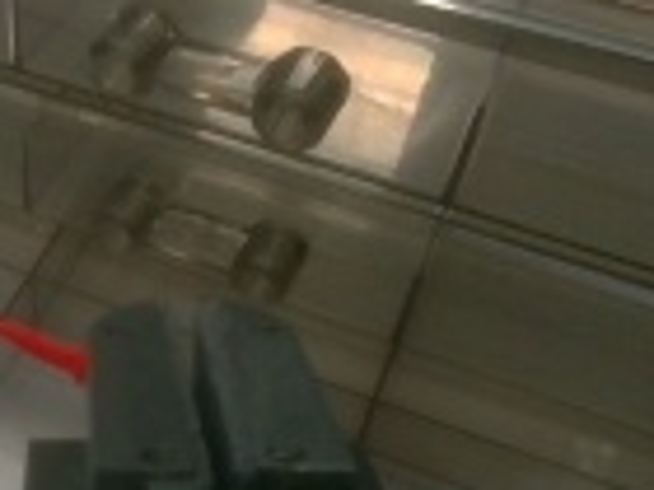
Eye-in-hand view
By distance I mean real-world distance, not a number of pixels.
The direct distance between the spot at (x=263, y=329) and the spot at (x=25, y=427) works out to 11.7 cm.
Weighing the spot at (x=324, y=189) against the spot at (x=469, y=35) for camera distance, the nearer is the spot at (x=469, y=35).
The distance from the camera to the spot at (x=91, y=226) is 17.7 cm.
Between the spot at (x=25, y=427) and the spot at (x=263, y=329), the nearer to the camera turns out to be the spot at (x=263, y=329).
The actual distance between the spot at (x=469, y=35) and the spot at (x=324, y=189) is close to 3.6 cm.
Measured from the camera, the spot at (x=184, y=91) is 14.8 cm away.
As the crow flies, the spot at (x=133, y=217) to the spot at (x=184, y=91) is 3.0 cm.
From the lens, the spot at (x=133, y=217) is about 16.9 cm away.
